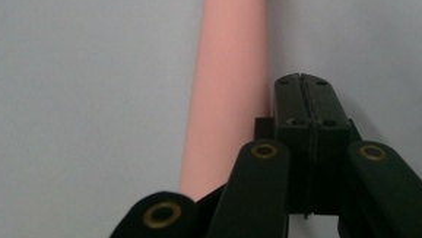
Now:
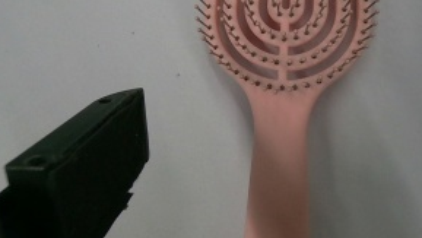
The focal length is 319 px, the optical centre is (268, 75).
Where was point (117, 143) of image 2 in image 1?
on the gripper
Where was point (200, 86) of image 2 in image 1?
out of view
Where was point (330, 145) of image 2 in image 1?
[296, 4]
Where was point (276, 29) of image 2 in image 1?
out of view
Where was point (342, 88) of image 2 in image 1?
out of view
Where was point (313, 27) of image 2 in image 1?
out of view
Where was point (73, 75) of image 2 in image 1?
out of view
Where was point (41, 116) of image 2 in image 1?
out of view
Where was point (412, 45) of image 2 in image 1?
out of view
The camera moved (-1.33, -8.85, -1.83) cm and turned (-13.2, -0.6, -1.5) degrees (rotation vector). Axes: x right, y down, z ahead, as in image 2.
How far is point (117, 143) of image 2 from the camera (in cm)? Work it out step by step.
In image 1: it moves with the camera, so can't triangulate
Depth by eye ≈ 7.2 cm
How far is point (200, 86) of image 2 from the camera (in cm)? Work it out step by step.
In image 1: out of view, so can't triangulate
Depth by eye ≈ 14.4 cm
